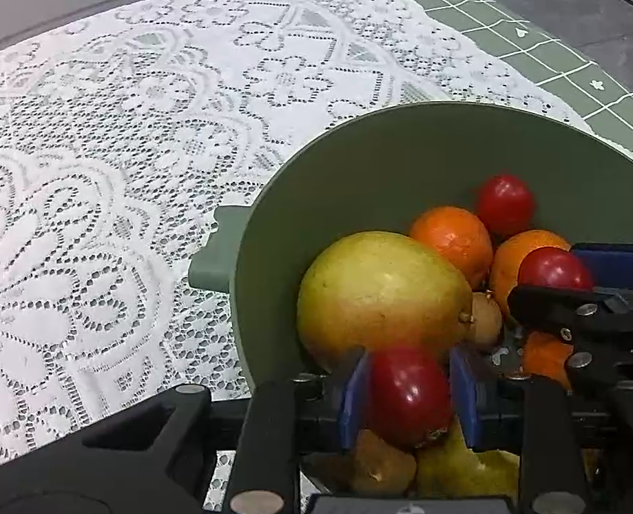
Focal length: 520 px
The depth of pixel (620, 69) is 125.3 cm.
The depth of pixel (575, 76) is 39.9 cm.
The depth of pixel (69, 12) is 125.8 cm.
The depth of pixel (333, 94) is 35.7 cm.
